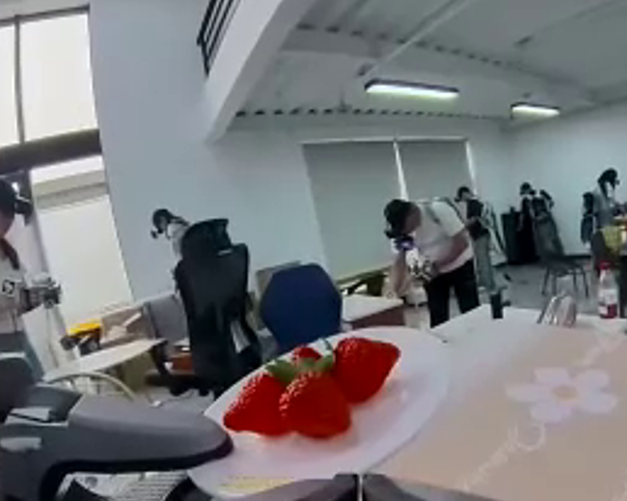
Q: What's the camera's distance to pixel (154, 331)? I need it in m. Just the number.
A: 3.44
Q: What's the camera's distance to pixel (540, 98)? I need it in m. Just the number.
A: 4.20
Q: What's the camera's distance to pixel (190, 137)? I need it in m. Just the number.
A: 4.17
